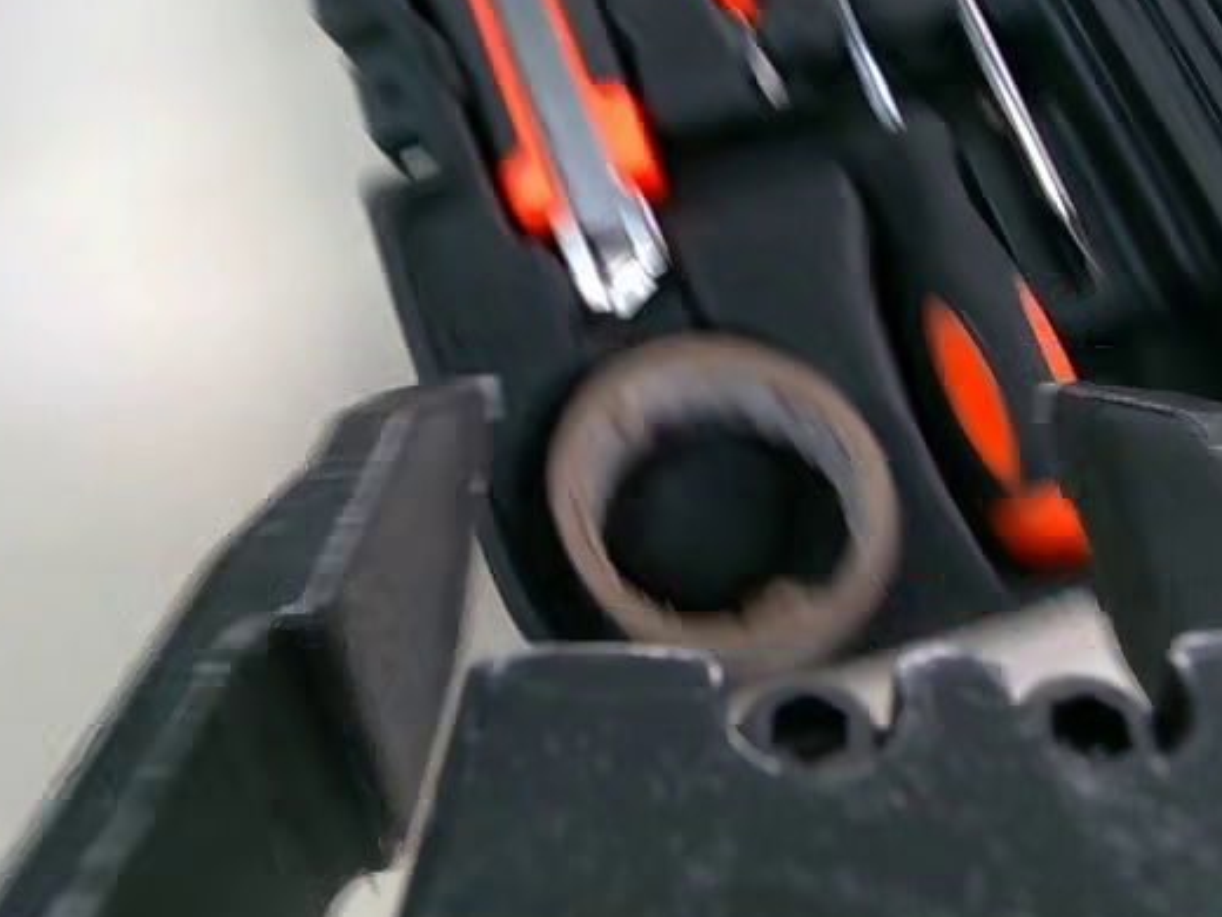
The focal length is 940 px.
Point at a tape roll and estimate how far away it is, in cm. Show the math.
Pixel: (720, 367)
Endpoints: (548, 450), (902, 547)
Size in pixels = √((902 − 548)² + (547 − 450)²) = 367 px
Real size ≈ 5.8 cm
Depth = focal length × real size / size in pixels = 940 × 5.8 / 367 = 14.9 cm
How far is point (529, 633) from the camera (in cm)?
14.1
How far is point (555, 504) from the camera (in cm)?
14.8
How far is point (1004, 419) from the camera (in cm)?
15.2
